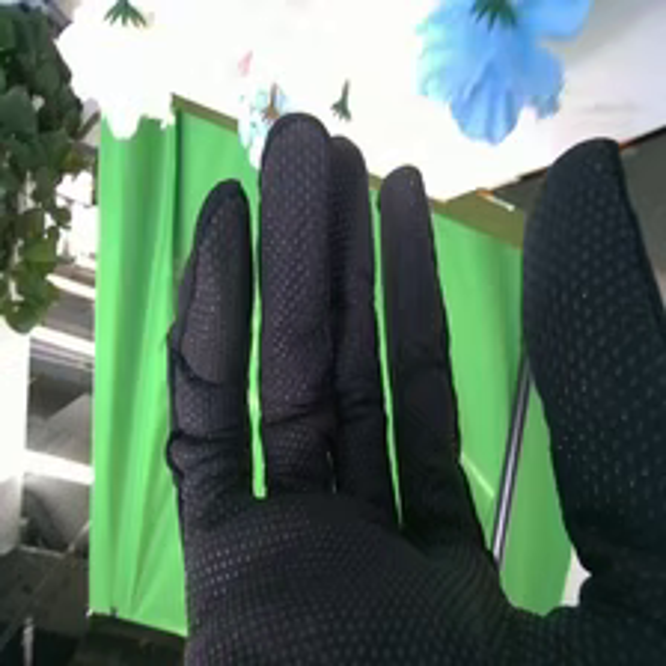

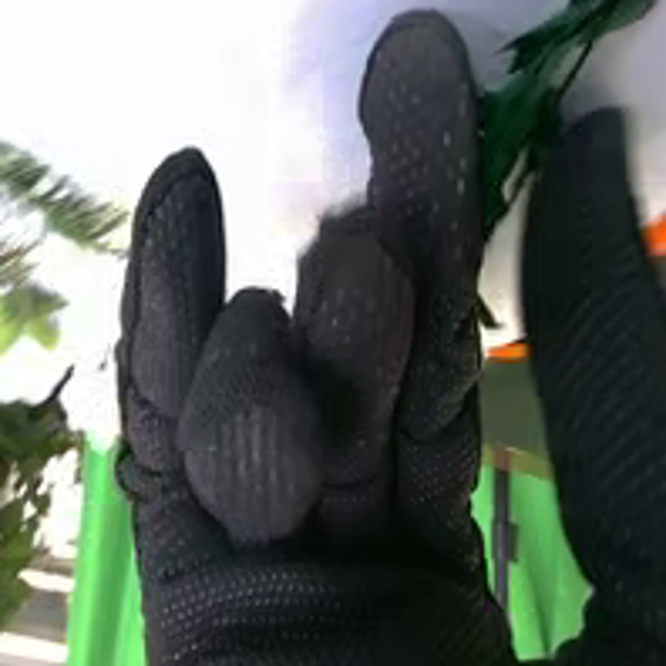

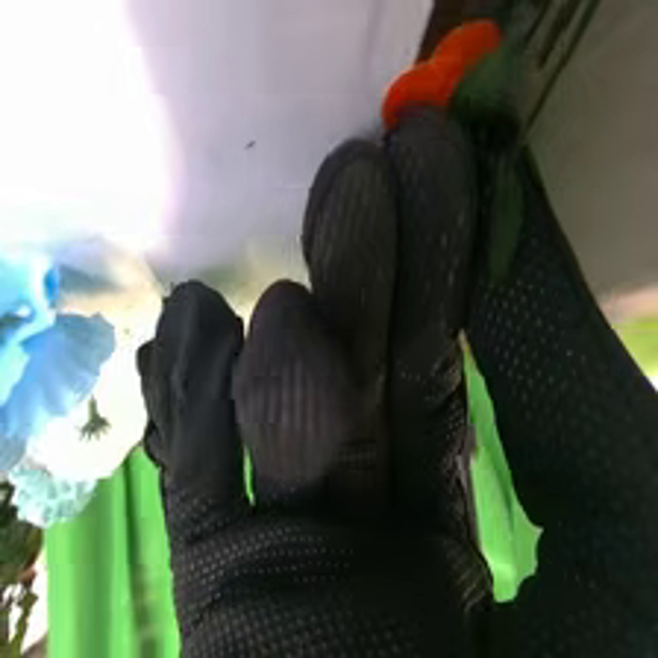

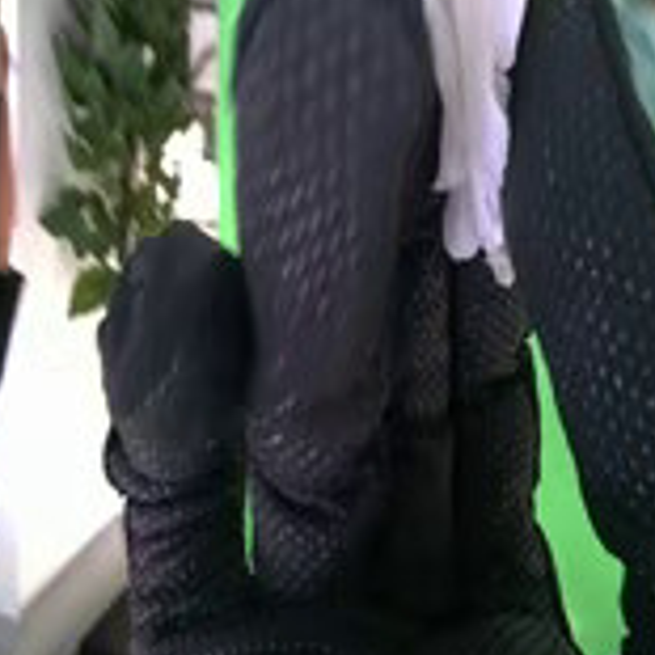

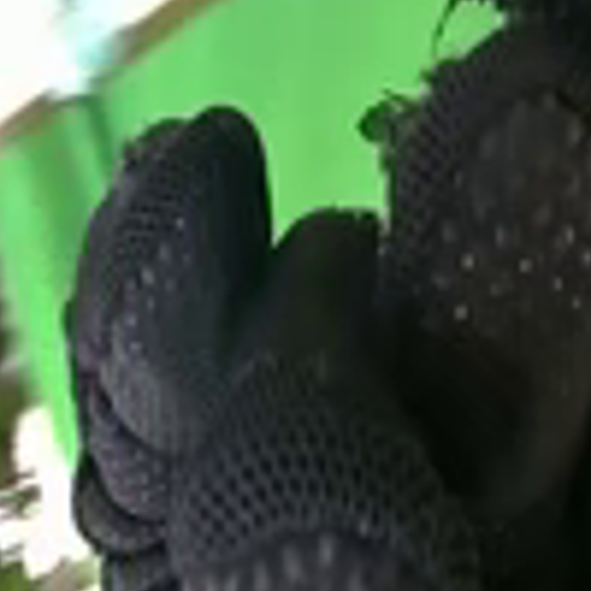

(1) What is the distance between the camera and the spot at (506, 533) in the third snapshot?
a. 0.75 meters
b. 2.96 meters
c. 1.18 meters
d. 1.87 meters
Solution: c
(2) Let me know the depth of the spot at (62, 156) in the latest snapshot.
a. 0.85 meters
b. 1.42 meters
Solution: b
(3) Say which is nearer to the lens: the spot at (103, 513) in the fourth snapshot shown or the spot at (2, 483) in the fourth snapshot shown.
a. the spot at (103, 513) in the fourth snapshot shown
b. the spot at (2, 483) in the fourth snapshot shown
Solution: b
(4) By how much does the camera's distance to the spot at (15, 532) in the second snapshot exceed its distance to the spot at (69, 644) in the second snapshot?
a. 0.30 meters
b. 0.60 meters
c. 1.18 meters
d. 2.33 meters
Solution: c
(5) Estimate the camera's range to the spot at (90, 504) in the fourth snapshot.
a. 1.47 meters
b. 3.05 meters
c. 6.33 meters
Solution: b
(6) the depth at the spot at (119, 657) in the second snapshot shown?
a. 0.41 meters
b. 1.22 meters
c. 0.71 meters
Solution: b
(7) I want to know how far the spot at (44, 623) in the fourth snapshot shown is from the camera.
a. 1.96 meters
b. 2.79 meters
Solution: b
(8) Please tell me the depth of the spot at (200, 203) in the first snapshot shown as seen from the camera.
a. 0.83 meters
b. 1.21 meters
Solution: b
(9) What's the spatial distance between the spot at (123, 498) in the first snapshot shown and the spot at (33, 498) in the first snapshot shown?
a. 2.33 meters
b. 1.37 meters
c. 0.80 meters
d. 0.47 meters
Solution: a
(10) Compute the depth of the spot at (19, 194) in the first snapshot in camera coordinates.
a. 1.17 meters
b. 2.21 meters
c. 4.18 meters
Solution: b
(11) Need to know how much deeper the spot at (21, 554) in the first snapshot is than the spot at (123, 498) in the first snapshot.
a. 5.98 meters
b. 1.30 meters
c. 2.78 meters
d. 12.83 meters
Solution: b
